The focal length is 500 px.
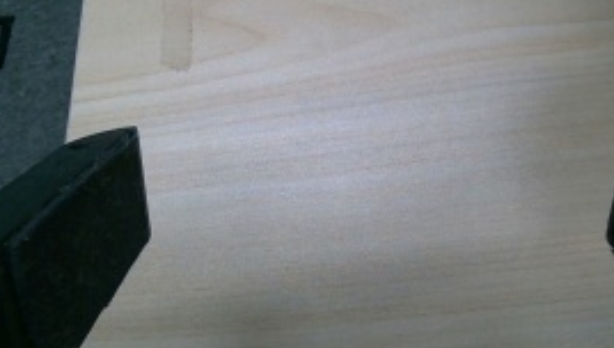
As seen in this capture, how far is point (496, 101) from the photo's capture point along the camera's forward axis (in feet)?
0.454

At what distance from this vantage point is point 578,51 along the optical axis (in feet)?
0.466

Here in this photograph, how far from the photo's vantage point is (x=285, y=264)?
12.7 centimetres

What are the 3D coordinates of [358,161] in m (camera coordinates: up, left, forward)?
(0.004, -0.014, 0.135)

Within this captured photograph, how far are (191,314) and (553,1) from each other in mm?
141

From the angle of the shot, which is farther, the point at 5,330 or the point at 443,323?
the point at 443,323

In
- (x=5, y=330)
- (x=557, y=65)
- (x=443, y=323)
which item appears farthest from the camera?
(x=557, y=65)

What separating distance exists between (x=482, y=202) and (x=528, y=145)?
0.022 metres

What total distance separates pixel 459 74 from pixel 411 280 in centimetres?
6.2

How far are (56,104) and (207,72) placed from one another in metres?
0.840

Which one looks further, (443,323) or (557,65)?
(557,65)

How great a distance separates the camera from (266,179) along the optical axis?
0.444 ft

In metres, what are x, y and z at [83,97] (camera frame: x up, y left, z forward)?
(0.023, 0.066, 0.150)

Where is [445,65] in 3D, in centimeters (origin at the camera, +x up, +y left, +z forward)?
(3.2, -4.1, 14.4)

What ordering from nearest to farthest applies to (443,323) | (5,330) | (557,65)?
1. (5,330)
2. (443,323)
3. (557,65)

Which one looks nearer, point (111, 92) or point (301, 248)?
point (301, 248)

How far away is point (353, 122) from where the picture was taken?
14.0 cm

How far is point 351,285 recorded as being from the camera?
12.4 cm

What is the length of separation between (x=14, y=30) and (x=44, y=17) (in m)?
0.058

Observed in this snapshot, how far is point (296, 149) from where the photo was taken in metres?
0.138

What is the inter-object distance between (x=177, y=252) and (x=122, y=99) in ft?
0.165

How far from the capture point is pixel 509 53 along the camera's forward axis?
0.143 m

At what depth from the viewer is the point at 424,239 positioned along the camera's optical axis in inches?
4.96
